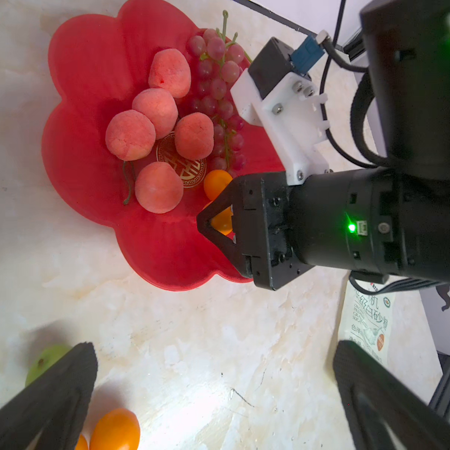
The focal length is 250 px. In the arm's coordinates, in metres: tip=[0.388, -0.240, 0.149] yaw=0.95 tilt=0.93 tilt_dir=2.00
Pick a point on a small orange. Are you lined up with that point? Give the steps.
Small orange: at (115, 435)
Spot straight below the gripper: (116, 328)
Gap right in the picture ≈ -0.001 m
Gap up in the picture ≈ -0.059 m
Picture right, in the arm's axes = (cos(yaw), sin(yaw)) = (cos(0.95), sin(0.95)) = (0.582, 0.813)
Picture up, in the arm's axes = (-sin(yaw), cos(yaw)) = (-0.813, 0.582)
Move = gap right × picture right + gap up × picture up = -0.001 × (0.582, 0.813) + (-0.059) × (-0.813, 0.582) = (0.047, -0.035) m
New position = tip + move = (0.388, -0.240) + (0.047, -0.035) = (0.435, -0.275) m
Length of the move = √(0.047² + (-0.035)²) = 0.059 m
Lined up (within 0.02 m)? 0.059 ≥ 0.02, so no
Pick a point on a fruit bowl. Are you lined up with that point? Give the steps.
Fruit bowl: at (102, 49)
Spot straight below the gripper: (116, 328)
Gap right in the picture ≈ -0.044 m
Gap up in the picture ≈ 0.199 m
Picture right, in the arm's axes = (cos(yaw), sin(yaw)) = (cos(0.95), sin(0.95)) = (0.582, 0.813)
Picture up, in the arm's axes = (-sin(yaw), cos(yaw)) = (-0.813, 0.582)
Move = gap right × picture right + gap up × picture up = -0.044 × (0.582, 0.813) + 0.199 × (-0.813, 0.582) = (-0.187, 0.080) m
New position = tip + move = (0.388, -0.240) + (-0.187, 0.080) = (0.201, -0.160) m
Length of the move = √((-0.187)² + 0.080²) = 0.203 m
Lined up (within 0.02 m)? 0.203 ≥ 0.02, so no
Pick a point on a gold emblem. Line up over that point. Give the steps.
Gold emblem: at (190, 169)
Spot straight below the gripper: (116, 328)
Gap right in the picture ≈ 0.062 m
Gap up in the picture ≈ 0.146 m
Picture right, in the arm's axes = (cos(yaw), sin(yaw)) = (cos(0.95), sin(0.95)) = (0.582, 0.813)
Picture up, in the arm's axes = (-sin(yaw), cos(yaw)) = (-0.813, 0.582)
Move = gap right × picture right + gap up × picture up = 0.062 × (0.582, 0.813) + 0.146 × (-0.813, 0.582) = (-0.083, 0.135) m
New position = tip + move = (0.388, -0.240) + (-0.083, 0.135) = (0.305, -0.105) m
Length of the move = √((-0.083)² + 0.135²) = 0.158 m
Lined up already (within 0.02 m)? 0.158 ≥ 0.02, so no
